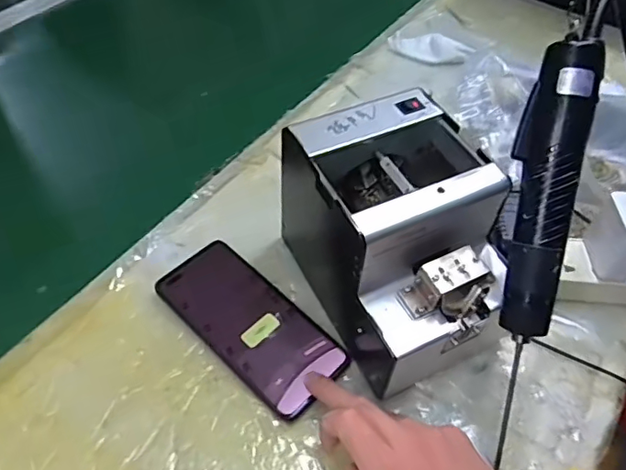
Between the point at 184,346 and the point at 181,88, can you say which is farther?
the point at 181,88

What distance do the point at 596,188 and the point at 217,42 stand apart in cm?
75.7

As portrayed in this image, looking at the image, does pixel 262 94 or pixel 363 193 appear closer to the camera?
pixel 363 193

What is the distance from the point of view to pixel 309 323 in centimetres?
44.2

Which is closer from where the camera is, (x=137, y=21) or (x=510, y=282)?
(x=510, y=282)

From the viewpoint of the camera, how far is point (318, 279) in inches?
18.37

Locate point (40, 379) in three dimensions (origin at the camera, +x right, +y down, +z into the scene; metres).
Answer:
(-0.208, 0.110, 0.402)

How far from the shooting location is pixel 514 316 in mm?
363

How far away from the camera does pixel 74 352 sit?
0.417m

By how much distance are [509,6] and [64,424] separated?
0.784 meters

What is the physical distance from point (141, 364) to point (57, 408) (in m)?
0.065

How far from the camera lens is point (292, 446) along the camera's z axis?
385mm

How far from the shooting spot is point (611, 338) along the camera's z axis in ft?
1.499

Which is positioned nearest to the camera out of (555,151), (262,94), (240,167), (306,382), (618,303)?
(555,151)

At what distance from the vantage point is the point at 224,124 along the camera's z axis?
3.361 ft

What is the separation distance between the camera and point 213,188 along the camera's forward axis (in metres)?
0.547

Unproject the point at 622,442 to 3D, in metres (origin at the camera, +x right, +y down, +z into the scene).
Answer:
(0.653, 0.438, 1.110)

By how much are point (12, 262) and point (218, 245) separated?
19.8cm

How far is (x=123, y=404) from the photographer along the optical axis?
1.296ft

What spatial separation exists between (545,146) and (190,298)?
0.965 ft

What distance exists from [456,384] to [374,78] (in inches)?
15.31

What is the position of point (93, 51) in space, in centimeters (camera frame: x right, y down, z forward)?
(-43.8, -36.5, 105.0)

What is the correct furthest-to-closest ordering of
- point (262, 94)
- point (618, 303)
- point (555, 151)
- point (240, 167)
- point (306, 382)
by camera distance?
point (262, 94) > point (240, 167) > point (618, 303) > point (306, 382) > point (555, 151)
